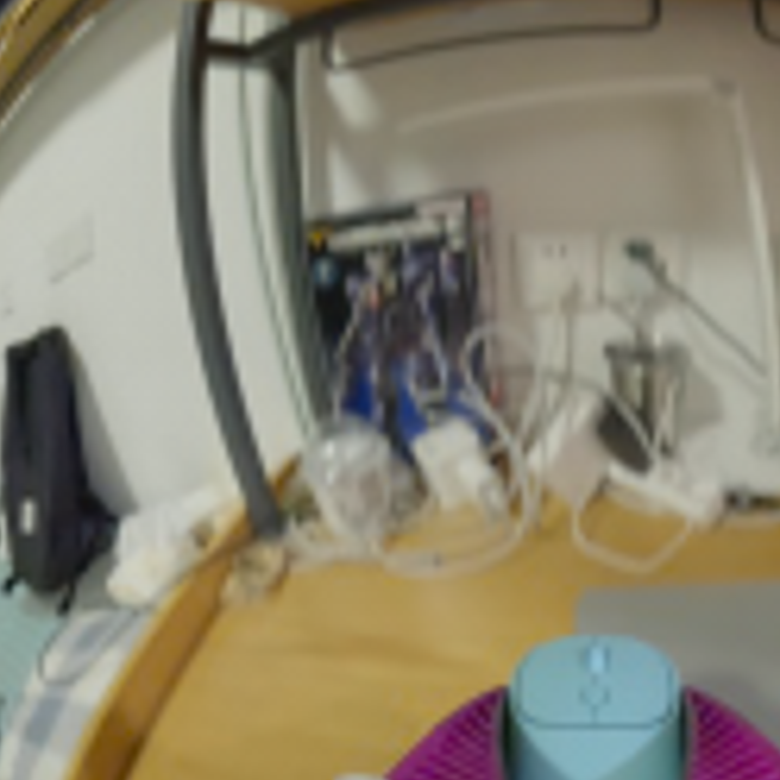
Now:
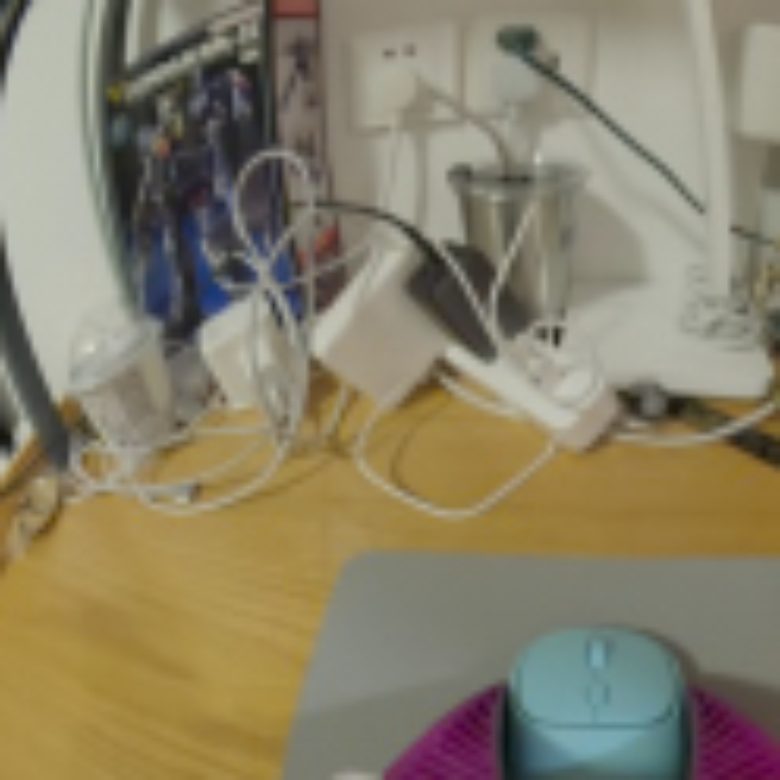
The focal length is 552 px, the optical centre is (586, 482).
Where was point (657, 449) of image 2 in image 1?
[750, 527]
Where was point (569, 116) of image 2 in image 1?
[672, 304]
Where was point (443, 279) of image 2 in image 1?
[613, 422]
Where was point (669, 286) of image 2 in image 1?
[742, 422]
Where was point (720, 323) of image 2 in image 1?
[777, 446]
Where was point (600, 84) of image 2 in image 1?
[693, 281]
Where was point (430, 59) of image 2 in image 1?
[578, 260]
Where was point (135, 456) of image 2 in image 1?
[369, 535]
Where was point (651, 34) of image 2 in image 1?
[724, 246]
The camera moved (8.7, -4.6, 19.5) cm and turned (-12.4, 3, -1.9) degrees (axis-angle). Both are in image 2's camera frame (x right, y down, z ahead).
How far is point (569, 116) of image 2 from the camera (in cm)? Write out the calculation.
Same point in image 1: (672, 304)
Lens distortion: too large to triangulate
Estimated depth ≈ 33.9 cm
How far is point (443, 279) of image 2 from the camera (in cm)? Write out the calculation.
Same point in image 1: (613, 422)
Lens distortion: too large to triangulate
Estimated depth ≈ 27.9 cm
